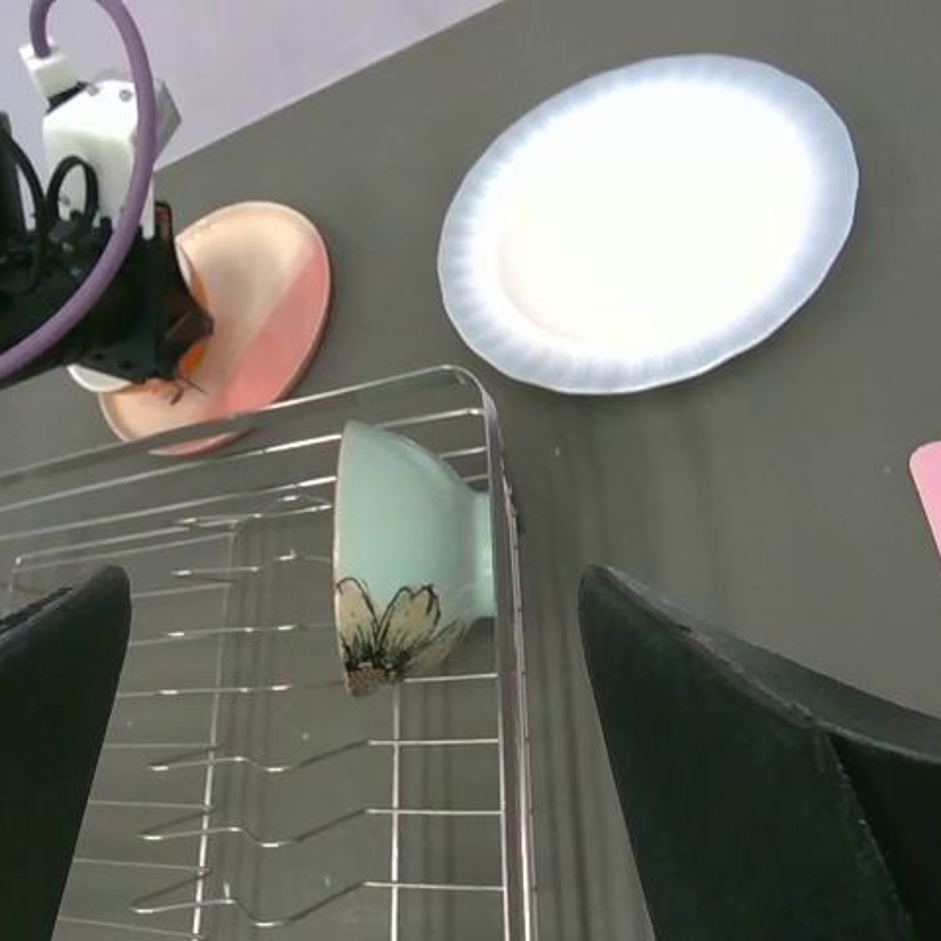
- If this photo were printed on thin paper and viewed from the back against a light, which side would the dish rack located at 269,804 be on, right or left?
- right
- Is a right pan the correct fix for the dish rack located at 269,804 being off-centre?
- no
